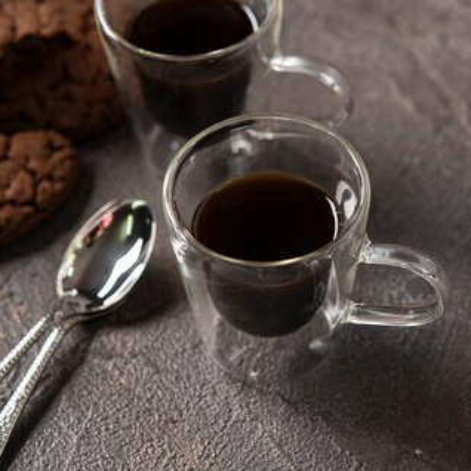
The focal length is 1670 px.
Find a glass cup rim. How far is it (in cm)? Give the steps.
Location: (255, 119)
Edges: (162, 190), (369, 182)
Size in pixels = √((369 − 162)² + (190 − 182)²) = 207 px
Real size ≈ 6.1 cm
Depth = focal length × real size ÷ size in pixels = 1670 × 6.1 ÷ 207 = 49.2 cm
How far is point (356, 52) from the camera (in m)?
0.600
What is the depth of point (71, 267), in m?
0.531
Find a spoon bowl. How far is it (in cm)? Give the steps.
Location: (105, 258)
Edges: (68, 314), (144, 202)
Size in pixels = √((144 − 68)² + (314 − 202)²) = 135 px
Real size ≈ 4.3 cm
Depth = focal length × real size ÷ size in pixels = 1670 × 4.3 ÷ 135 = 53.2 cm
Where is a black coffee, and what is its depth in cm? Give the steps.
Location: (267, 239)
Edges: (265, 172), (268, 335)
Size in pixels = √((268 − 265)² + (335 − 172)²) = 163 px
Real size ≈ 4.9 cm
Depth = focal length × real size ÷ size in pixels = 1670 × 4.9 ÷ 163 = 50.2 cm
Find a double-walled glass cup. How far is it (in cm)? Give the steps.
Location: (285, 289)
Edges: (214, 126), (332, 342)
Size in pixels = √((332 − 214)² + (342 − 126)²) = 246 px
Real size ≈ 7.5 cm
Depth = focal length × real size ÷ size in pixels = 1670 × 7.5 ÷ 246 = 50.9 cm
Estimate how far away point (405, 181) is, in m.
0.563
